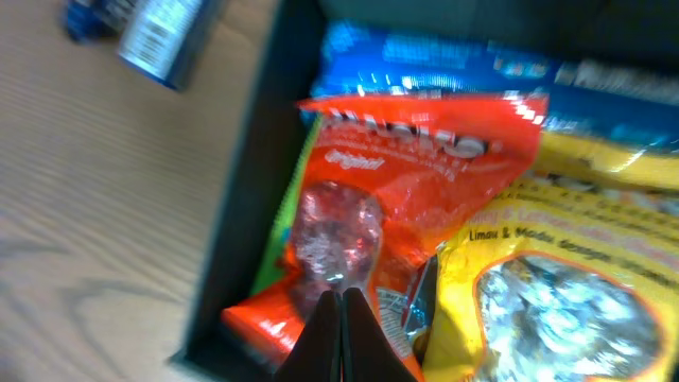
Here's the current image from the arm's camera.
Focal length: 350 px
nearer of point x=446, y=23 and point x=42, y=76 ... Point x=446, y=23.
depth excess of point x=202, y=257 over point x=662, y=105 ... 101 mm.
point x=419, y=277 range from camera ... 159 mm.
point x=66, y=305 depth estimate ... 260 mm.
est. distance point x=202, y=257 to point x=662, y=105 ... 252 mm.
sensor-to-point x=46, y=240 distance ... 266 mm.
